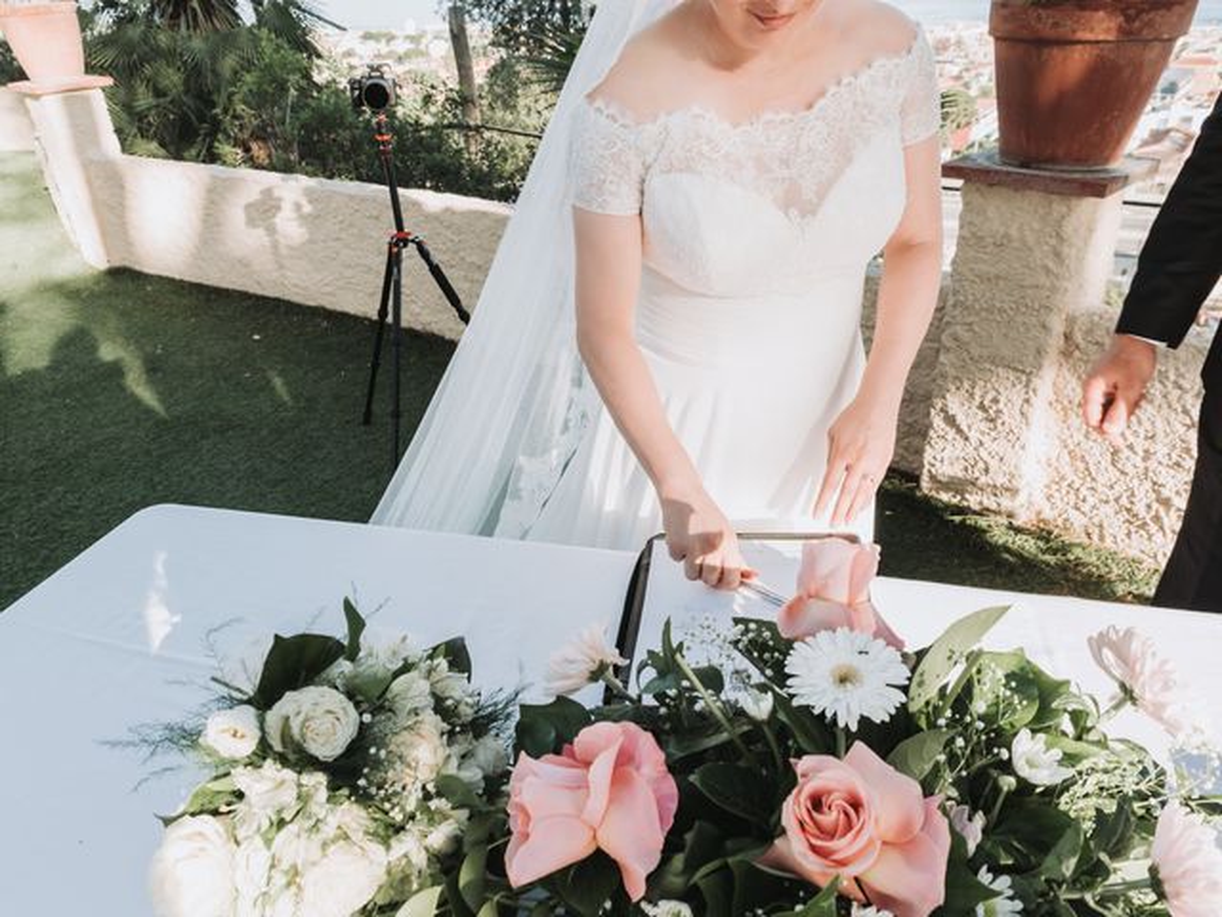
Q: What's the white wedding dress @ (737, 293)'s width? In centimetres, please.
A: Close to 49 cm.
